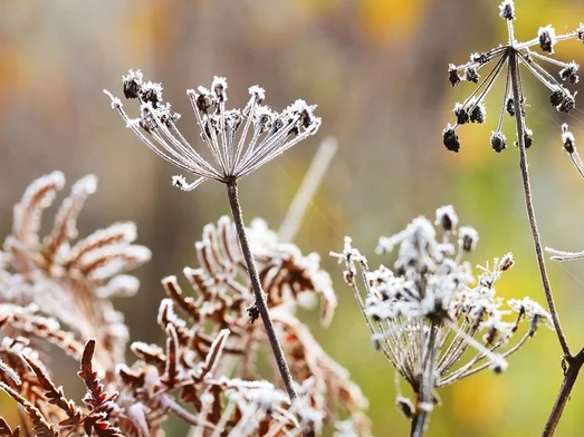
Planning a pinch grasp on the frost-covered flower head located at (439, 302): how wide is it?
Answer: 5.8cm
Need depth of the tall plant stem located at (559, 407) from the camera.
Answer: 31.3cm
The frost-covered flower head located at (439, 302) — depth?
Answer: 30.5cm
